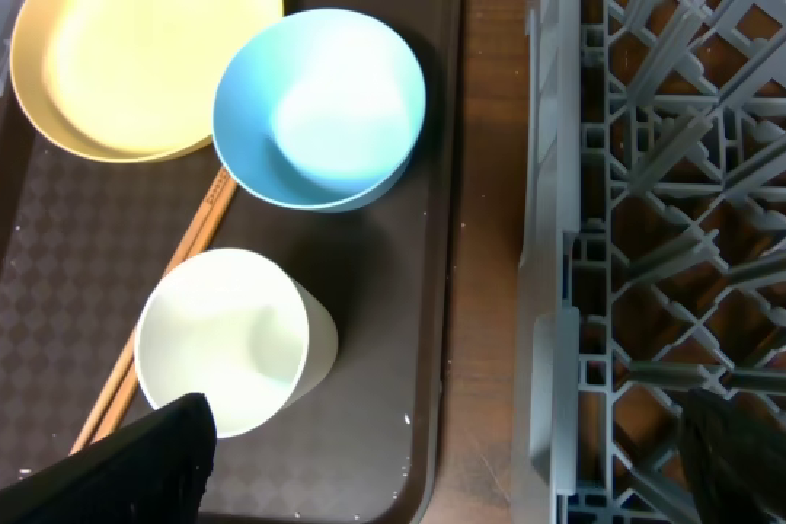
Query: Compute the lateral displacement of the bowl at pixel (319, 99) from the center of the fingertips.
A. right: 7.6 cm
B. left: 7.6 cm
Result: B. left: 7.6 cm
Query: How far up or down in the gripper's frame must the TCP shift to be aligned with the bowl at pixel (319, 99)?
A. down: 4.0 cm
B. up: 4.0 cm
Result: B. up: 4.0 cm
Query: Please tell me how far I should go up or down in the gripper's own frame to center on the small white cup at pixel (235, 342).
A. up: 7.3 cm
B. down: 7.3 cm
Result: B. down: 7.3 cm
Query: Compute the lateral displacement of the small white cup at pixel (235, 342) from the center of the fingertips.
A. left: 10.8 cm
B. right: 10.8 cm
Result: A. left: 10.8 cm
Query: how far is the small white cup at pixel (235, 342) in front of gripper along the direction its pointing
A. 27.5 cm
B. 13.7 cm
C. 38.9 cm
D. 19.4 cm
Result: B. 13.7 cm
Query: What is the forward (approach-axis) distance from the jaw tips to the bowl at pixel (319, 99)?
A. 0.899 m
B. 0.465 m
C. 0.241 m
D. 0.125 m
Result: C. 0.241 m
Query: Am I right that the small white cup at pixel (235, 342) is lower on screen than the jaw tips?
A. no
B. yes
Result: A. no
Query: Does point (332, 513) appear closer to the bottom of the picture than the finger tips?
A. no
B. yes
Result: B. yes
